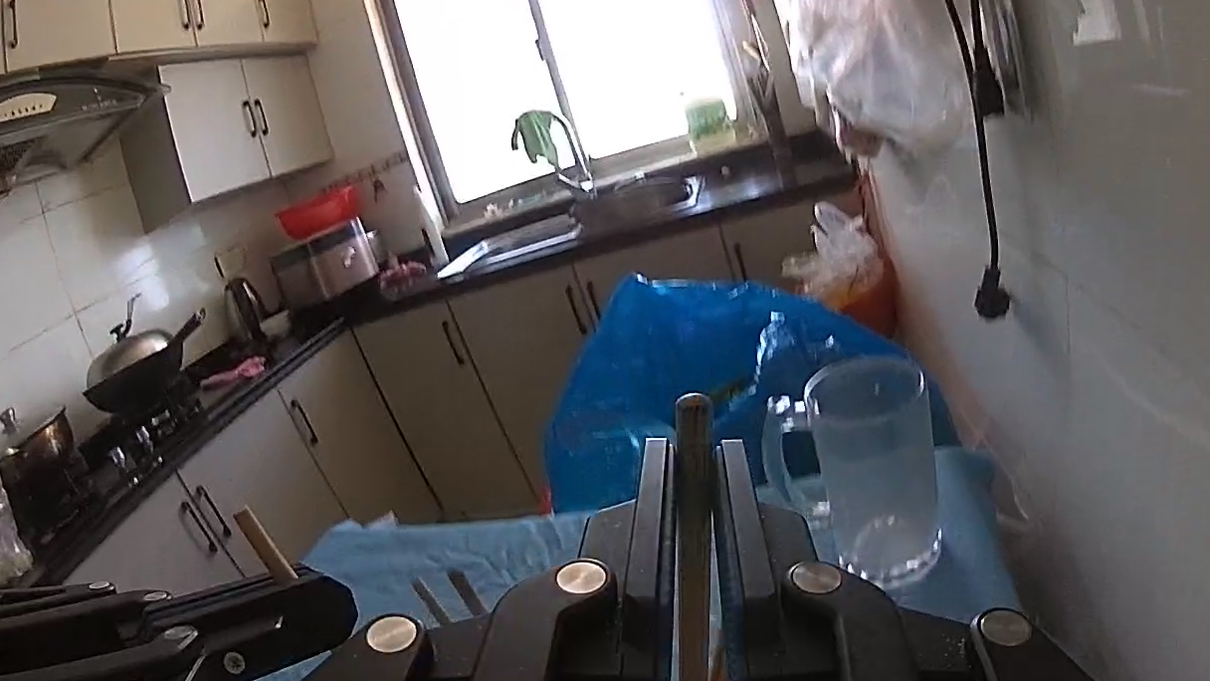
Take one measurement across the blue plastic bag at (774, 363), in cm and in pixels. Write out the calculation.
Actual size ≈ 42.6 cm
Endpoints: (558, 402), (892, 342)
Apparent size = sqrt((892 - 558)^2 + (402 - 342)^2) = 339 px
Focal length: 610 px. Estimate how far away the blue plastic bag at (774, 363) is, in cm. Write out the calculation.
Depth = focal length * actual size / apparent size = 610 * 42.6 / 339 = 76.7 cm
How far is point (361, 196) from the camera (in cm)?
200.5
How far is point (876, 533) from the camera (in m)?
0.383
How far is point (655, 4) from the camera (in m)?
1.817
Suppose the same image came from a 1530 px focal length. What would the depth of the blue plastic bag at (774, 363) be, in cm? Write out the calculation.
Depth = focal length * actual size / apparent size = 1530 * 42.6 / 339 = 192.3 cm
